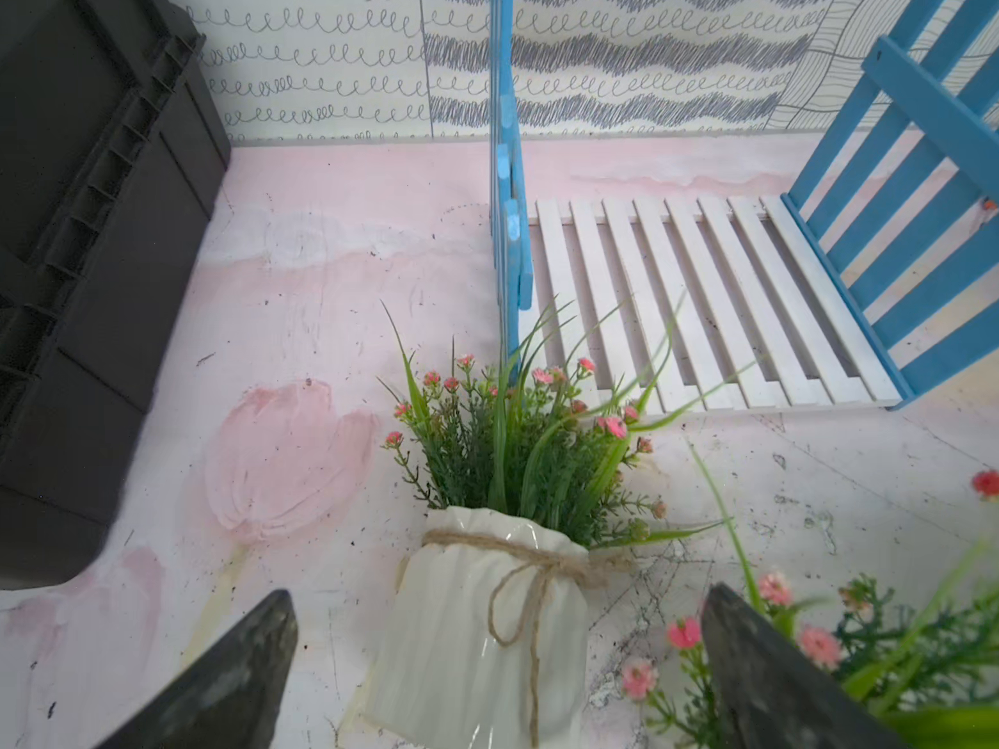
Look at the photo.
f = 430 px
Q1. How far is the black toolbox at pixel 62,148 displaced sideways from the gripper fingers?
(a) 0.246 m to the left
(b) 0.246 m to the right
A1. a

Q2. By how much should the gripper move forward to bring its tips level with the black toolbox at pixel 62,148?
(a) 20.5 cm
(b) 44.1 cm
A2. a

